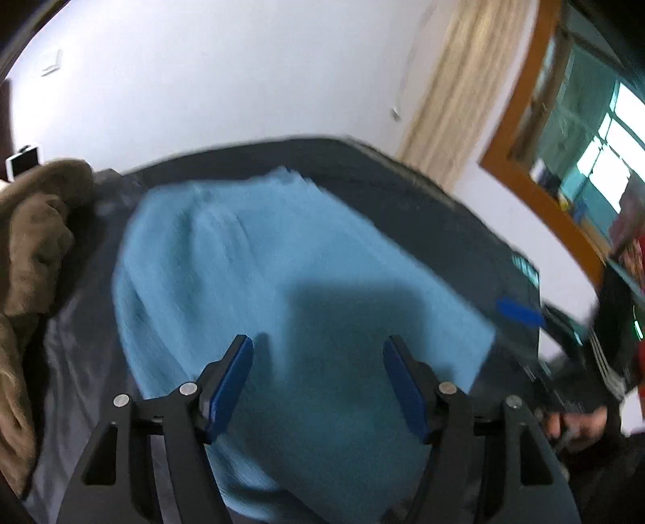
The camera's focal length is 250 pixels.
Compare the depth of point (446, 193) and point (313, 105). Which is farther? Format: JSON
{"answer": "point (313, 105)"}
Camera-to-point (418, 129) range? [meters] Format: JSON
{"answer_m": 1.060}
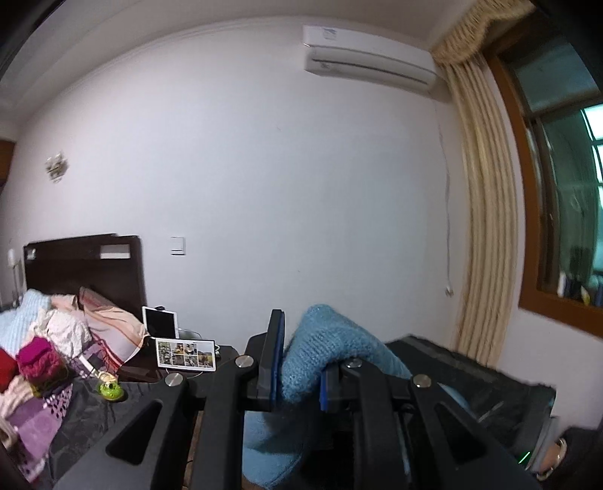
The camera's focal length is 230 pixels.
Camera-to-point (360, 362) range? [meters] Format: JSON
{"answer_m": 0.076}
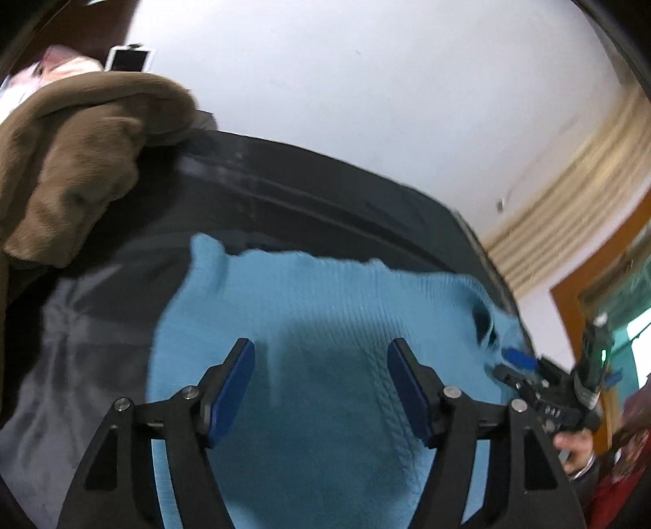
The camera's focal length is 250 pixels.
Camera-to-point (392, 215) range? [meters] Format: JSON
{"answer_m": 0.371}
